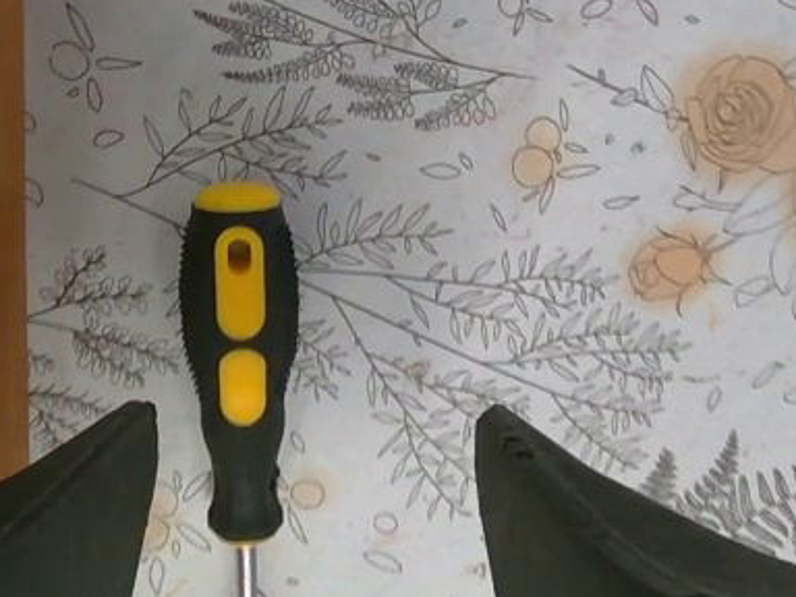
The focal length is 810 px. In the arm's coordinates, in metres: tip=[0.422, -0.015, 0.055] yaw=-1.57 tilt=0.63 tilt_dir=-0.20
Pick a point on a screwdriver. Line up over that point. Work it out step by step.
Screwdriver: pixel (237, 253)
Where the gripper would land: (297, 376)
Error right in the image ≈ -0.013 m
Error up in the image ≈ 0.028 m
Image right, in the arm's axes = (cos(yaw), sin(yaw)) = (cos(-1.57), sin(-1.57)) = (0.001, -1.000)
Image up, in the arm's axes = (-sin(yaw), cos(yaw)) = (1.000, 0.001)
Move = error right × image right + error up × image up = -0.013 × (0.001, -1.000) + 0.028 × (1.000, 0.001) = (0.028, 0.013) m
Target = tip + move = (0.422, -0.015) + (0.028, 0.013) = (0.450, -0.002) m
Distance to move = √(0.028² + 0.013²) = 0.031 m
Lined up before the move (within 0.02 m)? 0.031 ≥ 0.02, so no
